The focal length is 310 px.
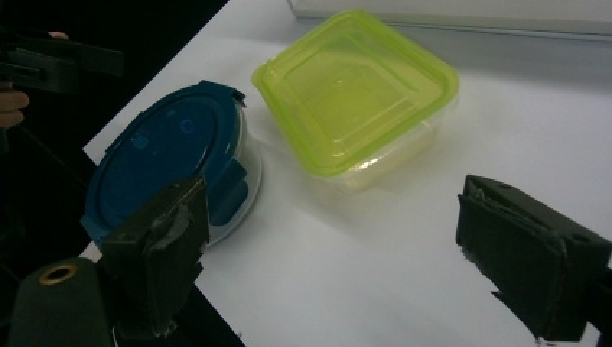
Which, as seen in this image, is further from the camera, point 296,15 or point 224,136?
point 296,15

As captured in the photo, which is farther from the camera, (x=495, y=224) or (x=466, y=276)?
(x=466, y=276)

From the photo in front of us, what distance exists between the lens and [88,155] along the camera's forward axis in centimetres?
44.1

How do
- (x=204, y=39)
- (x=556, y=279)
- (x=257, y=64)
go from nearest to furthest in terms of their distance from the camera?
(x=556, y=279), (x=257, y=64), (x=204, y=39)

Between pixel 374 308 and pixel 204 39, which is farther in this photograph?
pixel 204 39

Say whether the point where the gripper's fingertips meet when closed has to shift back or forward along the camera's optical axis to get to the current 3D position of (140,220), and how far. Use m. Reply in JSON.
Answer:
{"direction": "back", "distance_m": 0.041}

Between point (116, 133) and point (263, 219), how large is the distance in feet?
1.019

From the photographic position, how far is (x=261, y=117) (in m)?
0.325

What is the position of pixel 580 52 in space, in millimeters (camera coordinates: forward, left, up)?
(215, -189, 83)

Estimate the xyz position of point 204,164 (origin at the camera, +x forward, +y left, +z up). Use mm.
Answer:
(218, 70, 6)

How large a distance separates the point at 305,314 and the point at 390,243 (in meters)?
0.071

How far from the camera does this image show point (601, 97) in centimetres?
19.4

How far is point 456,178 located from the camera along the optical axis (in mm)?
206

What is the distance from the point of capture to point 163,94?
1.442 ft

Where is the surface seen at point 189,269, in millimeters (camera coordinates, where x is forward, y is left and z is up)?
(81, 30, -25)

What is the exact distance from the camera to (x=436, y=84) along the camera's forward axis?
0.631 feet

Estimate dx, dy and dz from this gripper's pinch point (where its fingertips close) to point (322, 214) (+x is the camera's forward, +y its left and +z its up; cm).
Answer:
(12.2, -0.4, -2.4)

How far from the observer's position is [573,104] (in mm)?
198

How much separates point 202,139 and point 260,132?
9.1 cm

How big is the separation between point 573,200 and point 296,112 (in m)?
0.178

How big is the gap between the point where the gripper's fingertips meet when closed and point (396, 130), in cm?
9.2

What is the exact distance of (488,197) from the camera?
3.21 inches

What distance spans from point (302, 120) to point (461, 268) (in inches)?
5.47

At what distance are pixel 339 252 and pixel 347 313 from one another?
39 millimetres

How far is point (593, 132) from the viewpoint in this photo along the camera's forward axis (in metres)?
0.185

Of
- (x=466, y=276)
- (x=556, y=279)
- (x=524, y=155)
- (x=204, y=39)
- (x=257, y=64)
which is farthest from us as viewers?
(x=204, y=39)

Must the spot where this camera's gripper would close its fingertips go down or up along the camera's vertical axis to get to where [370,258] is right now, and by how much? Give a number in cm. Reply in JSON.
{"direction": "down", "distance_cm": 4.8}
